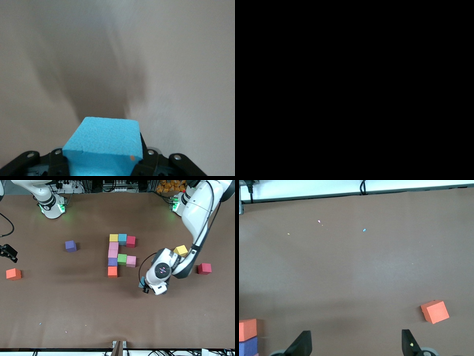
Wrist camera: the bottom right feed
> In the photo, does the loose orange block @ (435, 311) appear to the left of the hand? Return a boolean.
False
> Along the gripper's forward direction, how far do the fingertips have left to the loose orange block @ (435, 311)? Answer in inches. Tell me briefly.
13.2 inches in the pointing direction.
